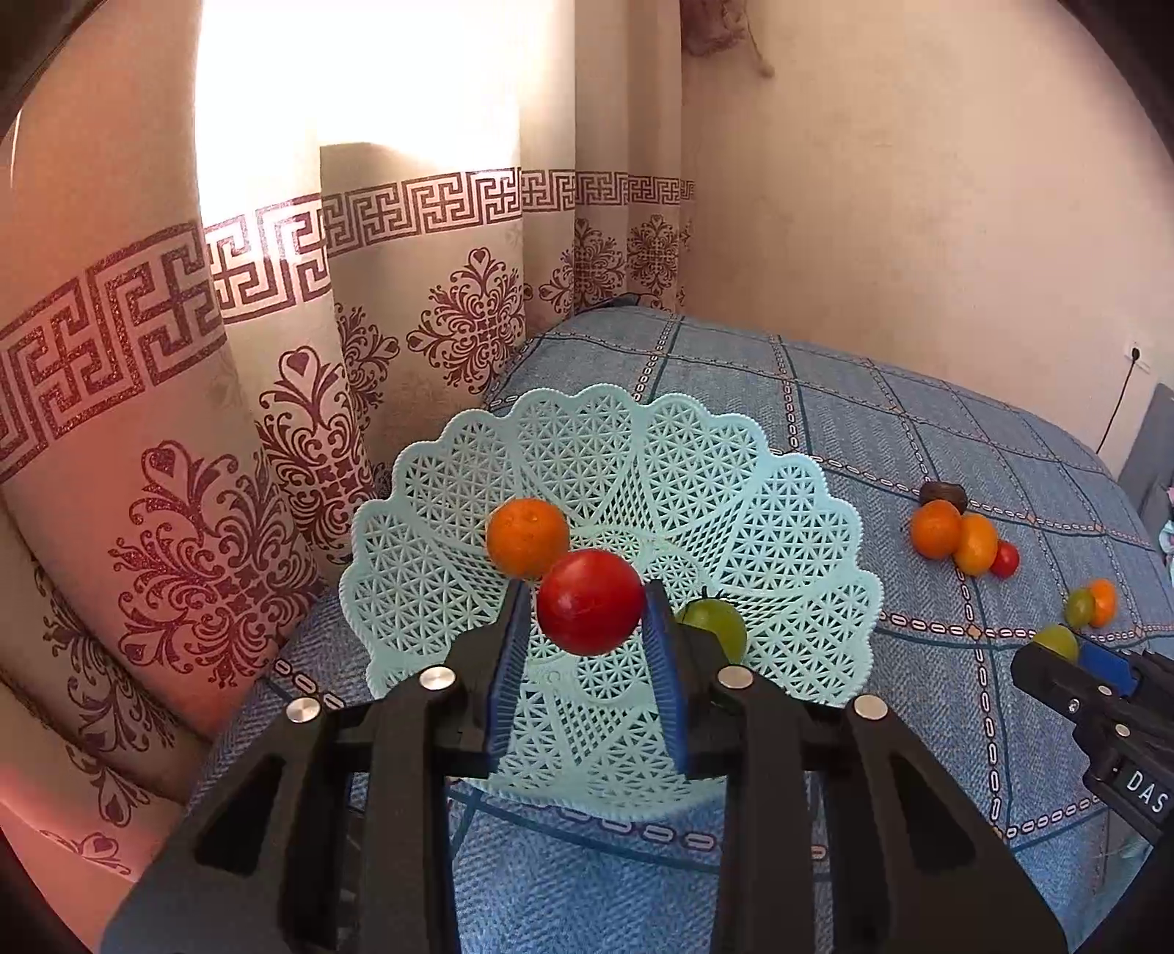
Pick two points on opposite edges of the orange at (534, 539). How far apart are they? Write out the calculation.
Physical size ≈ 3.8 cm
Opposite edges: (485, 538), (569, 540)
Size in the image = √((569 - 485)² + (540 - 538)²) = 84 px
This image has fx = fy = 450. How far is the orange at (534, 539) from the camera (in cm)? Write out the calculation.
Distance = focal length · physical size / size in the image = 450 · 3.8 / 84 = 20.4 cm
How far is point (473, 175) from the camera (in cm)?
29.1
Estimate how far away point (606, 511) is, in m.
0.248
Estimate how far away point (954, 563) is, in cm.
22.0
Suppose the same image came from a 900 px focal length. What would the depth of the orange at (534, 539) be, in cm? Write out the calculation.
Distance = focal length · physical size / size in the image = 900 · 3.8 / 84 = 40.7 cm
